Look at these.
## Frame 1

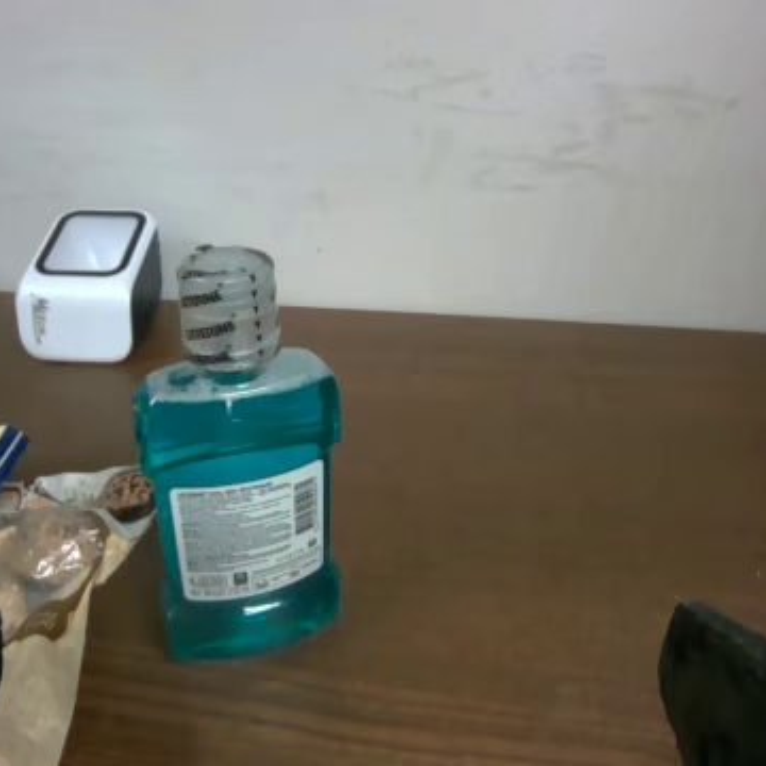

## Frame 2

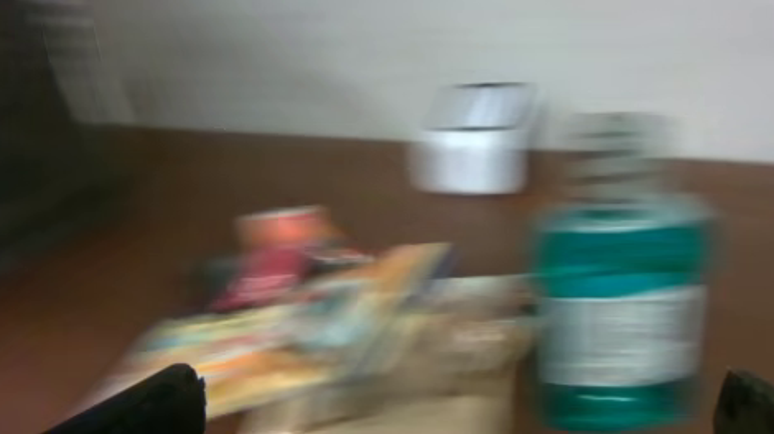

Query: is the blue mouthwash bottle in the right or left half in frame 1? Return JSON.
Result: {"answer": "left"}
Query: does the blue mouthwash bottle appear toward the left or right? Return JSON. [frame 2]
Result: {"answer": "right"}
